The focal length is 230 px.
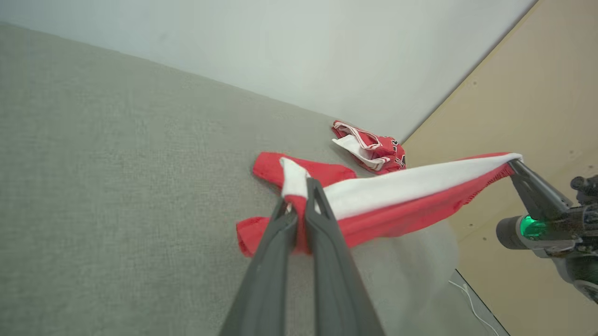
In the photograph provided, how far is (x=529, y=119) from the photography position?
2.903 ft

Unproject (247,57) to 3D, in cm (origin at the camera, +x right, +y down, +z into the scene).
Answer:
(-13.4, -30.3, 55.6)

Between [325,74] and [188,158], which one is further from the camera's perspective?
[325,74]

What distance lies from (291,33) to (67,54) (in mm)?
462

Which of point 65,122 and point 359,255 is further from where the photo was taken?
point 359,255

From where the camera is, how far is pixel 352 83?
78.2cm

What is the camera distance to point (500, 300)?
0.954m

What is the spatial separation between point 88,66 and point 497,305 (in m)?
1.516

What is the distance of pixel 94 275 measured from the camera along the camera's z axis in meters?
0.145

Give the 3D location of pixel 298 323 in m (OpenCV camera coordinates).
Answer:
(-0.002, 0.135, 0.205)

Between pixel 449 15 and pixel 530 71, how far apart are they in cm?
46.4

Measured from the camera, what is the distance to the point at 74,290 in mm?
134

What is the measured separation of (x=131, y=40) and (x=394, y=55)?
762 mm

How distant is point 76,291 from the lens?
5.30 inches

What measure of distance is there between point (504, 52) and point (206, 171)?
1.317 m

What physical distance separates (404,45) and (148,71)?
791 millimetres

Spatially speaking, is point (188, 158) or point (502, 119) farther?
point (502, 119)

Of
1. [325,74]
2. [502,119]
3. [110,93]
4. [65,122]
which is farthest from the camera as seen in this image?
[502,119]

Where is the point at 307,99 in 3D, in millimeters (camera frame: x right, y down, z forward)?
(21, -262, 743)

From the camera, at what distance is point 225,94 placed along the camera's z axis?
0.393 m

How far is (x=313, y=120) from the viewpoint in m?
0.541

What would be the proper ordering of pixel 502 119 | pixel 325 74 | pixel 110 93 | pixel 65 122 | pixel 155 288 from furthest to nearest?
1. pixel 502 119
2. pixel 325 74
3. pixel 110 93
4. pixel 65 122
5. pixel 155 288

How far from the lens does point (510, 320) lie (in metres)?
0.922
